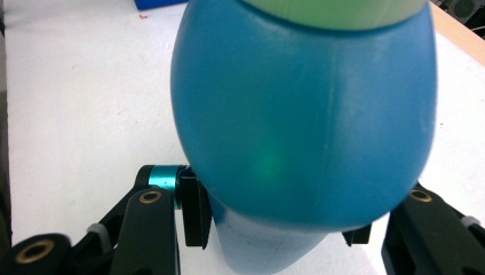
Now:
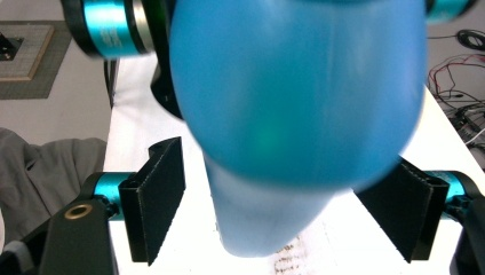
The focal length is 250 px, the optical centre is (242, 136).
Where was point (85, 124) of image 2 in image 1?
out of view
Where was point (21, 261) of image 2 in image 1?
on the gripper
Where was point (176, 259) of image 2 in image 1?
hidden
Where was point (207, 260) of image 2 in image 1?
hidden
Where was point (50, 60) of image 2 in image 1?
out of view
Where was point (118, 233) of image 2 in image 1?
[56, 177]
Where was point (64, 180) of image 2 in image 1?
out of view
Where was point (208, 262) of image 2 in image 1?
hidden
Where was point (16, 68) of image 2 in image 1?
out of view
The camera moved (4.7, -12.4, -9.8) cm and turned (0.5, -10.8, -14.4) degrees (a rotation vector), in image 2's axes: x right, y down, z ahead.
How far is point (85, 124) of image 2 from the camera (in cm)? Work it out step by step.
Same point in image 1: out of view, so can't triangulate
Depth by eye ≈ 120.4 cm
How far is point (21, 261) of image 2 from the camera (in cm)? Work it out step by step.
Same point in image 1: it moves with the camera, so can't triangulate
Depth by eye ≈ 5.5 cm
